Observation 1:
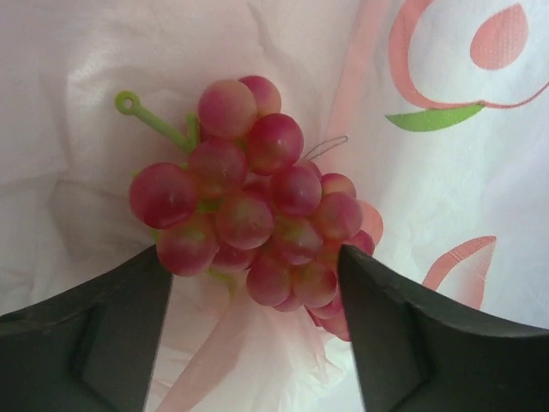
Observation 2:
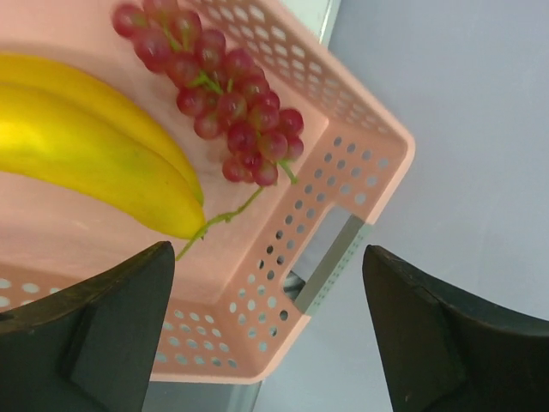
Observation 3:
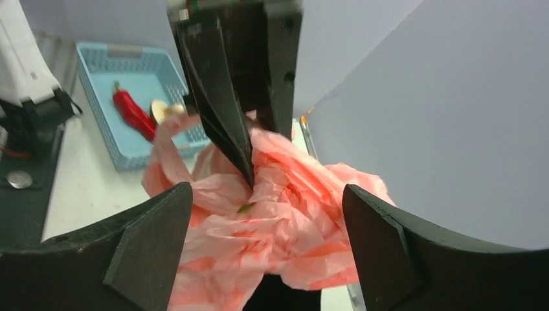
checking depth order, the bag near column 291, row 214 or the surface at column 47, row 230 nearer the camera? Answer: It looks like the bag near column 291, row 214 is nearer.
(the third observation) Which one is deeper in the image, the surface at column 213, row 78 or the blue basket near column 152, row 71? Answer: The blue basket near column 152, row 71 is the farther one.
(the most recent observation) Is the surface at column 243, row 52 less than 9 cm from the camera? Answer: no
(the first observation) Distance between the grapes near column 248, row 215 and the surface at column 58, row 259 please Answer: Approximately 7.2 cm.
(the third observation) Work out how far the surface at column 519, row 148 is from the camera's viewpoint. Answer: Its depth is about 56.9 cm.
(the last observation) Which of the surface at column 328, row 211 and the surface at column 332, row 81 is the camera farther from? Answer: The more distant is the surface at column 332, row 81.
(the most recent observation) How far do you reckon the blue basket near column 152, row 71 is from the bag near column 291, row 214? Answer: Roughly 75.7 cm.
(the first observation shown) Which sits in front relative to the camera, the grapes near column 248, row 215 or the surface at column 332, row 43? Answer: The grapes near column 248, row 215 is in front.
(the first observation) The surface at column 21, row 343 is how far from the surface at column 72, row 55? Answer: It's about 8.7 cm.
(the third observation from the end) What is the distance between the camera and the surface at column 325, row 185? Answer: The camera is 13.5 cm from the surface at column 325, row 185.
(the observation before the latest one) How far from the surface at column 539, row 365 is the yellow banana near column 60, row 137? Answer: It's about 16.8 cm.
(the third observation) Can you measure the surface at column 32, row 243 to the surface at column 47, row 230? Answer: Roughly 2.7 cm.
